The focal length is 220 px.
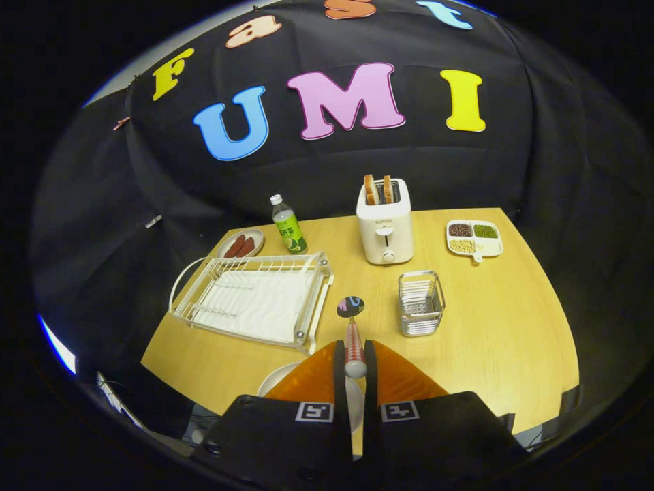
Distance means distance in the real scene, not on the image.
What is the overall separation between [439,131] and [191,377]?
1.104 m

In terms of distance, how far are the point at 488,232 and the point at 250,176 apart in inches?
32.99

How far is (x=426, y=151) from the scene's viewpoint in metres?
0.646

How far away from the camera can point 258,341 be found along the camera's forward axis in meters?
0.425

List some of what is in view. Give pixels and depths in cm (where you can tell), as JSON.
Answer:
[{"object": "white plate", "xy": [272, 380]}, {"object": "wire basket", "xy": [421, 303]}, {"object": "green bottle", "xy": [288, 225], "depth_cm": 59.4}, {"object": "white toaster", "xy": [385, 221], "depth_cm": 45.4}, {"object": "wooden table", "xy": [501, 320], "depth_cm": 30.4}, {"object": "spoon", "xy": [352, 327]}]

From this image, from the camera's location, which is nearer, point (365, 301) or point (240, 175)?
point (365, 301)

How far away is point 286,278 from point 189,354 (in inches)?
14.92

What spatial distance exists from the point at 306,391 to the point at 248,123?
2.808 feet

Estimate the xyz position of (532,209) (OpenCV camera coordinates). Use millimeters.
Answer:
(833, -191, 617)

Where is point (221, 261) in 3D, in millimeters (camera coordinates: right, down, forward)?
(-337, 54, 650)

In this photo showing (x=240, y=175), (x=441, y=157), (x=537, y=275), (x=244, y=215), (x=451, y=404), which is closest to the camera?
(x=451, y=404)

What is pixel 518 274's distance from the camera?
37.0cm

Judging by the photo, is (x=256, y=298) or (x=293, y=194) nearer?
(x=256, y=298)

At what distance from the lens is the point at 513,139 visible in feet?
1.708

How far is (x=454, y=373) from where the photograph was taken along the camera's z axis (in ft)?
0.859

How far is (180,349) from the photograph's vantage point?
464mm

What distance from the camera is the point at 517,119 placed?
458 mm

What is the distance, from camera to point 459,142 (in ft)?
1.963
